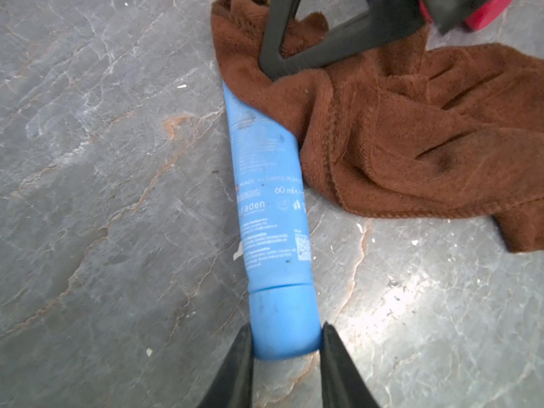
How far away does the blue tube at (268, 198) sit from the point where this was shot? Roughly 4.0 inches
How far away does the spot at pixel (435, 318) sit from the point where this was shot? Roughly 4.9 inches
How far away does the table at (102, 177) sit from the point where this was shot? Roughly 5.4 inches
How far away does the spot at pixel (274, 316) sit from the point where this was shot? Roughly 3.3 inches
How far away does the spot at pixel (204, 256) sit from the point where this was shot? Roughly 5.1 inches
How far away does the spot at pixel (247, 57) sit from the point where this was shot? Roughly 5.4 inches
